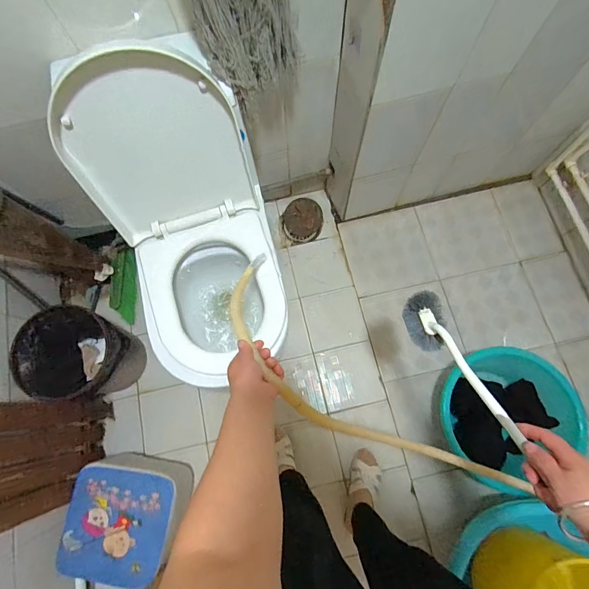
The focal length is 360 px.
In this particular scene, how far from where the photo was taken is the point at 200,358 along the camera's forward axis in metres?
0.88

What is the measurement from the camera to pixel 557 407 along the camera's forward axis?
108.9cm

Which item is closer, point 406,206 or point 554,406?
point 554,406

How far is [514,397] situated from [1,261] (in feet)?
5.45

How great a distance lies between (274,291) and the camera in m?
0.90

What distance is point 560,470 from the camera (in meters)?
0.41

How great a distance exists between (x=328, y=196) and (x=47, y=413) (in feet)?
3.83

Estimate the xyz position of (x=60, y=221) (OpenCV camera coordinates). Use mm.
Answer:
(-790, -245, 1205)

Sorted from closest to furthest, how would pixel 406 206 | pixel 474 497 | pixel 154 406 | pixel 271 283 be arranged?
pixel 271 283, pixel 474 497, pixel 154 406, pixel 406 206

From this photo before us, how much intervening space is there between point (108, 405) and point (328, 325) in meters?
0.79

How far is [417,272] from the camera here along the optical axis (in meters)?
1.35

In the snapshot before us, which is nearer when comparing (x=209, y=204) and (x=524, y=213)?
(x=209, y=204)

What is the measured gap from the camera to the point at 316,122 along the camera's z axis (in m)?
1.08

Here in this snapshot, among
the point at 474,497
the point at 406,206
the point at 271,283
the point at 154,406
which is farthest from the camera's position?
the point at 406,206

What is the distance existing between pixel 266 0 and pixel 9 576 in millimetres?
1336

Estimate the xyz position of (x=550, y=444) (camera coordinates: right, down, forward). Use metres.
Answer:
(0.316, 0.185, 0.442)

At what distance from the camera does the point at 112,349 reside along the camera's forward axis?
0.96 meters

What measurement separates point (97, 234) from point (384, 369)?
1.13m

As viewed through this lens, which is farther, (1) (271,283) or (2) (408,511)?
(2) (408,511)

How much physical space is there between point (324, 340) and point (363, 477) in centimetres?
44.5

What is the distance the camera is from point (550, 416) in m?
1.11

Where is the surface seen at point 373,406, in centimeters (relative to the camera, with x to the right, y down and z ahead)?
(26.5, 37.6, 119.9)

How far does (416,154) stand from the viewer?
44.40 inches
